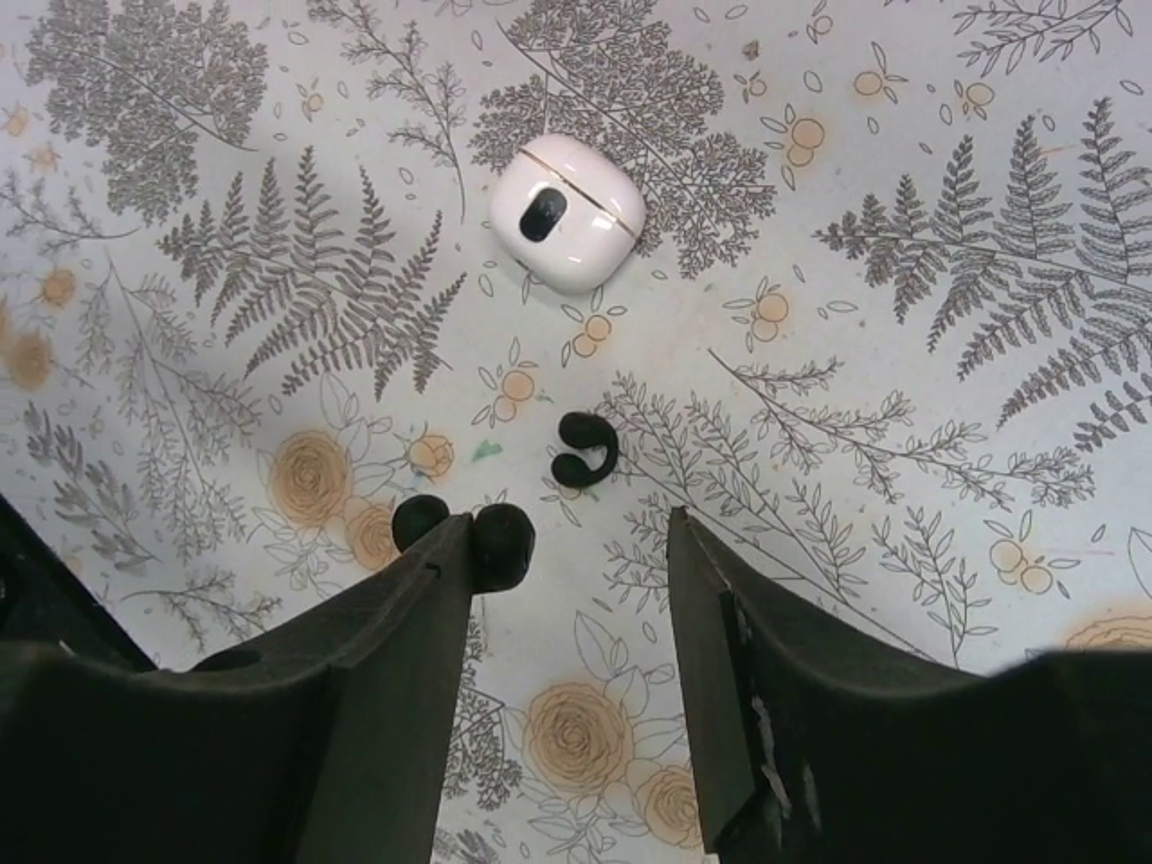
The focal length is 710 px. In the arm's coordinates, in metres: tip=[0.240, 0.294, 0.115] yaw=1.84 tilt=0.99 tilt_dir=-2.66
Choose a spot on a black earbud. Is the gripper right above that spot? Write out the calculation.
Black earbud: at (582, 431)
Where the gripper would land: (664, 519)
Error right in the picture ~ -0.027 m
Error up in the picture ~ 0.030 m
Picture right, in the arm's axes = (cos(yaw), sin(yaw)) = (cos(1.84), sin(1.84)) = (-0.266, 0.964)
Picture up, in the arm's axes = (-sin(yaw), cos(yaw)) = (-0.964, -0.266)
Move = error right * picture right + error up * picture up = -0.027 * (-0.266, 0.964) + 0.030 * (-0.964, -0.266) = (-0.022, -0.034) m
New position = tip + move = (0.240, 0.294) + (-0.022, -0.034) = (0.218, 0.260) m
Distance to move = sqrt((-0.022)**2 + (-0.034)**2) = 0.040 m
Lined up (within 0.02 m)? 0.040 >= 0.02, so no
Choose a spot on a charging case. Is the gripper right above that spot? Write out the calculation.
Charging case: at (566, 211)
Where the gripper would land: (664, 519)
Error right in the picture ~ -0.028 m
Error up in the picture ~ 0.103 m
Picture right, in the arm's axes = (cos(yaw), sin(yaw)) = (cos(1.84), sin(1.84)) = (-0.266, 0.964)
Picture up, in the arm's axes = (-sin(yaw), cos(yaw)) = (-0.964, -0.266)
Move = error right * picture right + error up * picture up = -0.028 * (-0.266, 0.964) + 0.103 * (-0.964, -0.266) = (-0.092, -0.054) m
New position = tip + move = (0.240, 0.294) + (-0.092, -0.054) = (0.148, 0.240) m
Distance to move = sqrt((-0.092)**2 + (-0.054)**2) = 0.107 m
Lined up (within 0.02 m)? 0.107 >= 0.02, so no
